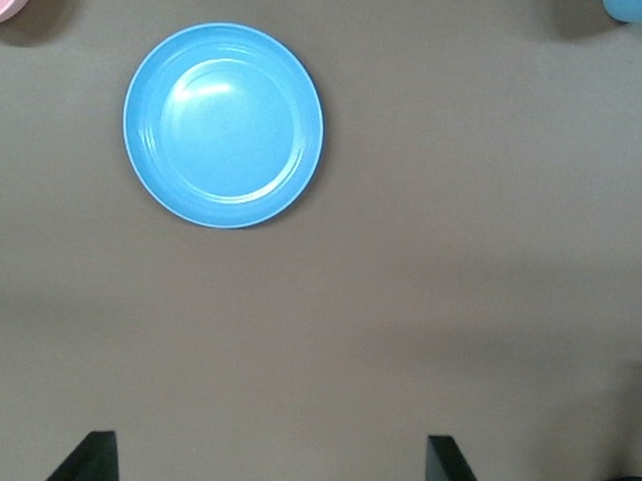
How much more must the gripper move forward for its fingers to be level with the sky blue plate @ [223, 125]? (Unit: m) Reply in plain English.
The sky blue plate @ [223, 125] lies ahead of the gripper tips, along the gripper axis, by 0.394m.

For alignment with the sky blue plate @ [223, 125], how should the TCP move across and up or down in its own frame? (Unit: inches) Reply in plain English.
To line the gripper up with the sky blue plate @ [223, 125] in its own frame, it should move 3.0in to the left and 5.9in up.

